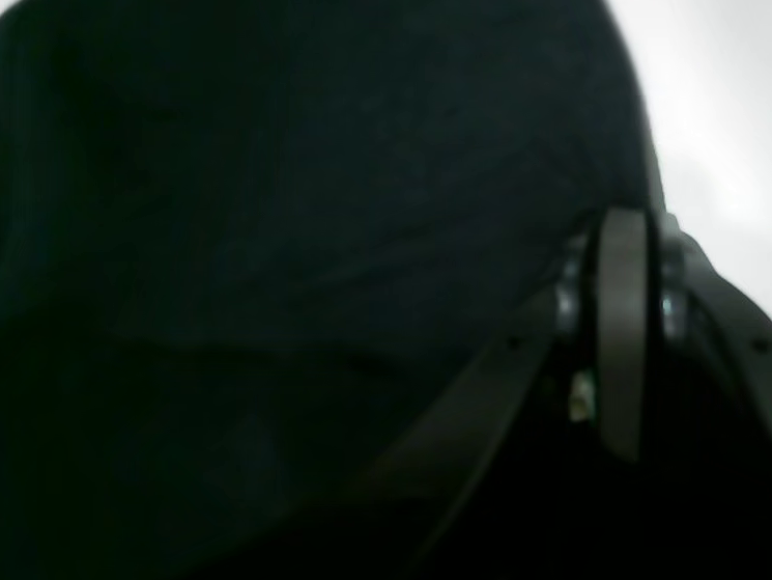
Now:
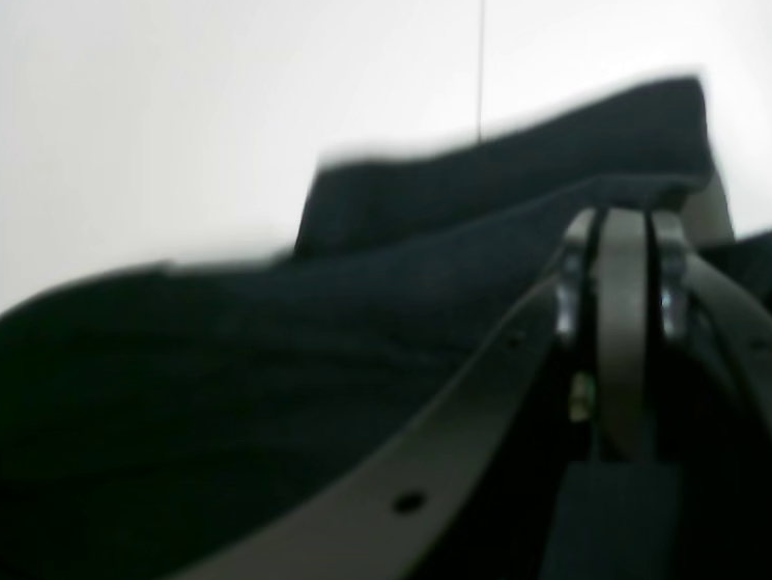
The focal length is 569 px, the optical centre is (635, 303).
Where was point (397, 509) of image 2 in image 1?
on the gripper
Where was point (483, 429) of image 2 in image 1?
on the gripper
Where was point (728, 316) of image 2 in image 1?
on the gripper
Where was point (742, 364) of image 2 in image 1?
on the gripper
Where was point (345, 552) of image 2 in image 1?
on the gripper
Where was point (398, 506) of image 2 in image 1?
on the gripper
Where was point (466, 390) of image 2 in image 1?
on the gripper
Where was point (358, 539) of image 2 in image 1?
on the gripper
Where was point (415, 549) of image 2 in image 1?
on the gripper
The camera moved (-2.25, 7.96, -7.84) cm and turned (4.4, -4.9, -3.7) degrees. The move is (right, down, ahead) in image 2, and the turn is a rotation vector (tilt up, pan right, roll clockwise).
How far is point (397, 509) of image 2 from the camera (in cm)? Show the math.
Match in image 1: it moves with the camera, so can't triangulate
Depth by eye ≈ 5.8 cm
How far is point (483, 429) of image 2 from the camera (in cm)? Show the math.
Match in image 1: it moves with the camera, so can't triangulate
Depth by eye ≈ 6.9 cm
